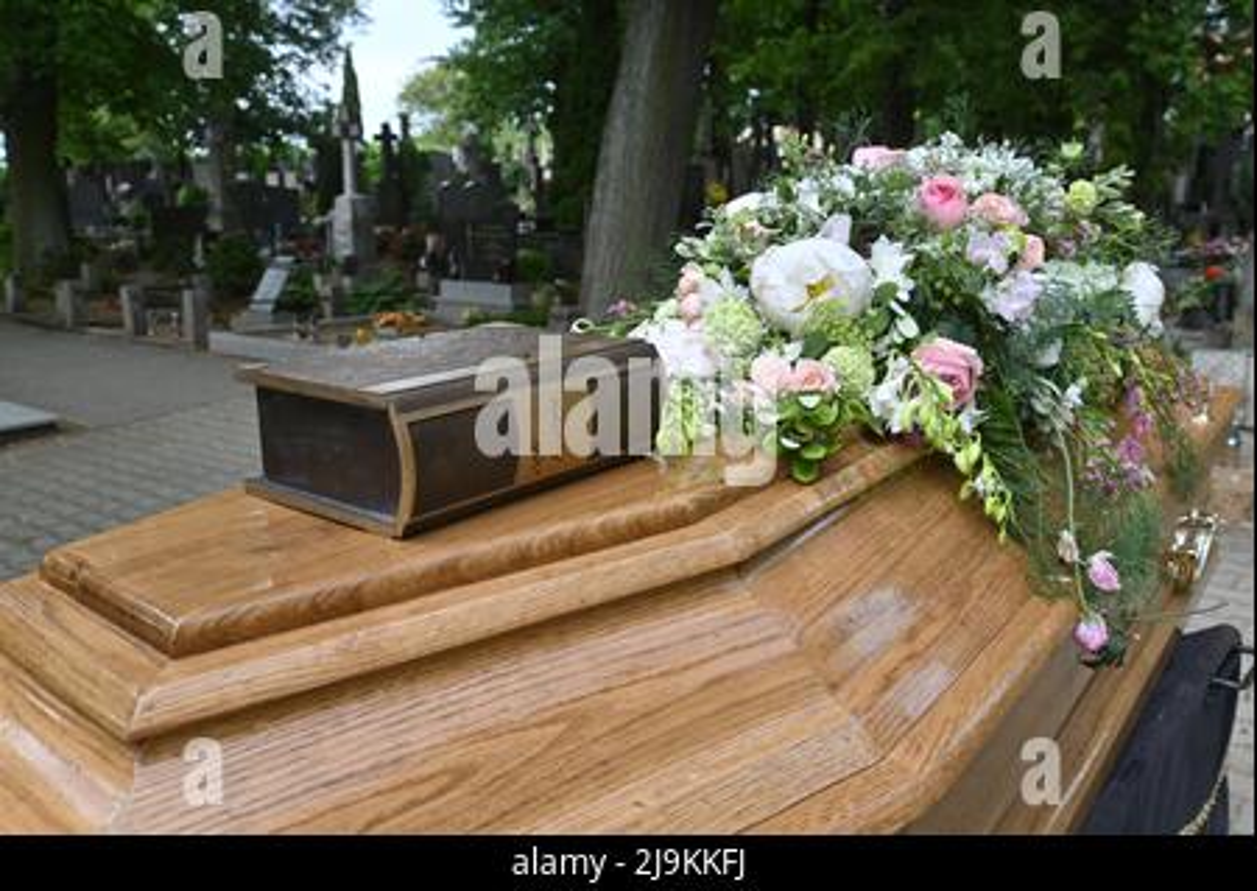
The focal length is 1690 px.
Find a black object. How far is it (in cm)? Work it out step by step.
Position in the image: (431, 423)
Edge pixels: (263, 451), (660, 389)
Apparent span = √((660 − 263)² + (451 − 389)²) = 402 px
Actual span ≈ 32.4 cm
Distance = focal length × actual span / apparent span = 1690 × 32.4 / 402 = 136.2 cm
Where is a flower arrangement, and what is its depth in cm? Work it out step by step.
Position in the image: (945, 342)
Edge pixels: (705, 224), (1191, 465)
Apparent span = √((1191 − 705)² + (465 − 224)²) = 542 px
Actual span ≈ 54.9 cm
Distance = focal length × actual span / apparent span = 1690 × 54.9 / 542 = 171.2 cm
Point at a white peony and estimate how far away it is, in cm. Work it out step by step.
Position in the image: (808, 280)
Edge pixels: (752, 289), (870, 272)
Apparent span = √((870 − 752)² + (289 − 272)²) = 119 px
Actual span ≈ 11.2 cm
Distance = focal length × actual span / apparent span = 1690 × 11.2 / 119 = 159.1 cm
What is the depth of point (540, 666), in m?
1.30
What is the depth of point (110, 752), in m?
1.20
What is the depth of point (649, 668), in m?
1.33
